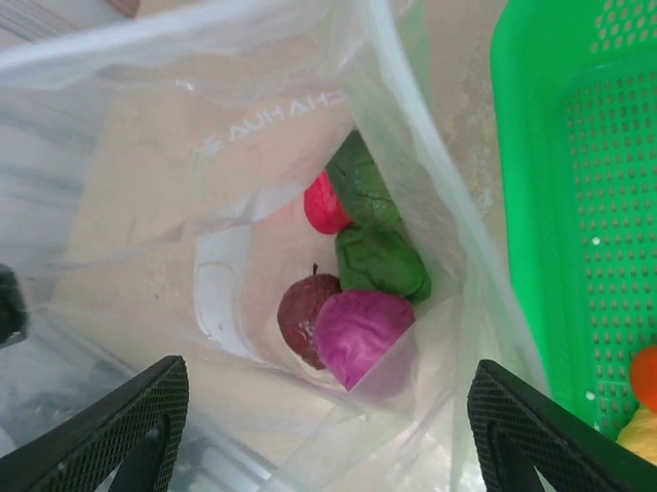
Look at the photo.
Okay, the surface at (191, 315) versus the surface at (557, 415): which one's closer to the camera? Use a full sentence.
Of the surface at (191, 315) and the surface at (557, 415), nearest the camera position is the surface at (557, 415).
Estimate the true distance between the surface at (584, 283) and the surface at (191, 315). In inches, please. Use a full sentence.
A string stretched from the surface at (584, 283) to the surface at (191, 315) would measure 15.3in.
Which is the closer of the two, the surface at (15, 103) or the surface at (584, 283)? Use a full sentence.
Between the surface at (15, 103) and the surface at (584, 283), the lens is nearest to the surface at (584, 283).
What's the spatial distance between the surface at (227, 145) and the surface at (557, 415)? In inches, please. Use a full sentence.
The surface at (227, 145) and the surface at (557, 415) are 17.9in apart.
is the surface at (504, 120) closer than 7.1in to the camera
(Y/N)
N
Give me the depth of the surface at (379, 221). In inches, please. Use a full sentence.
The distance from the camera to the surface at (379, 221) is 12.0in.
